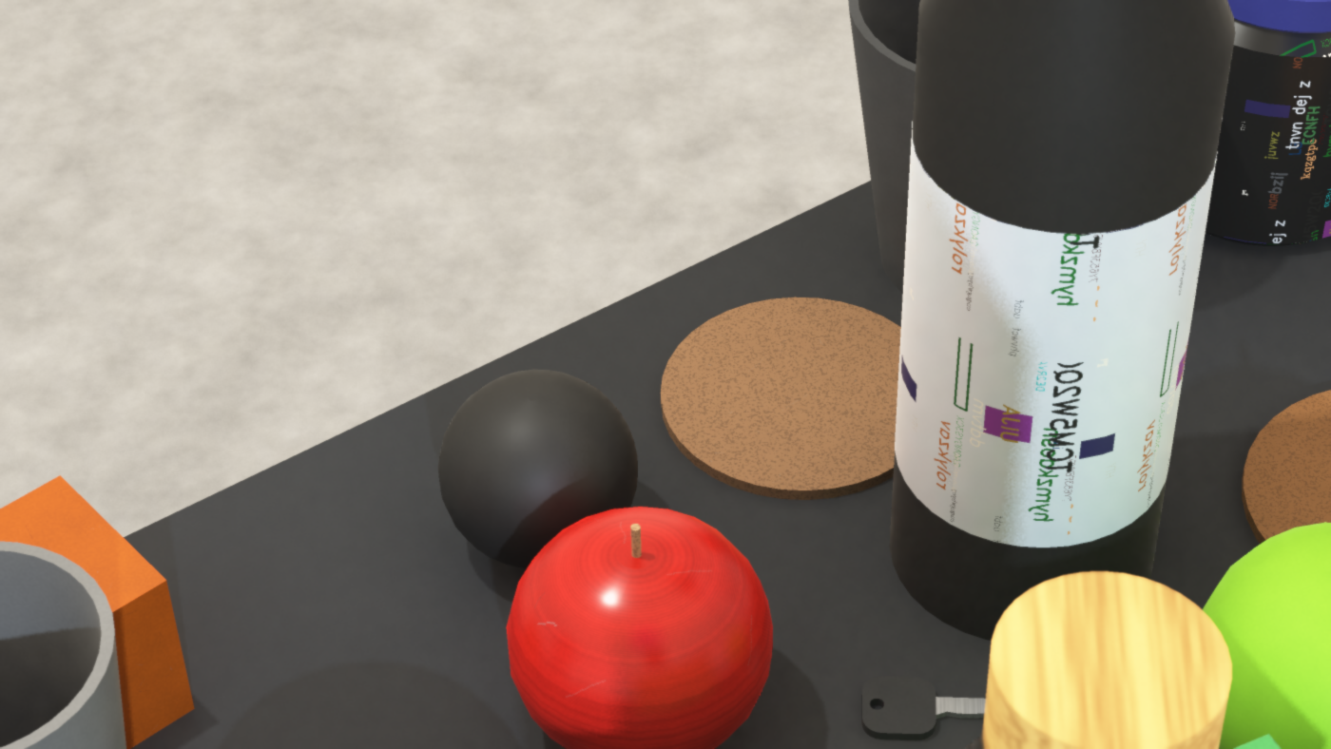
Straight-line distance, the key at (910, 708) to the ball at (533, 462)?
About 12.2 cm.

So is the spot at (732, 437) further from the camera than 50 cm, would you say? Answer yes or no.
Yes.

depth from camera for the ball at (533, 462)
About 73.3 cm.

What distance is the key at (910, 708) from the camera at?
About 72.8 cm.

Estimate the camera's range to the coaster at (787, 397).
About 81.6 cm.

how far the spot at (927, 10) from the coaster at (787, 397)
About 19.8 cm.

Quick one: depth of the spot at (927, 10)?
About 64.4 cm.

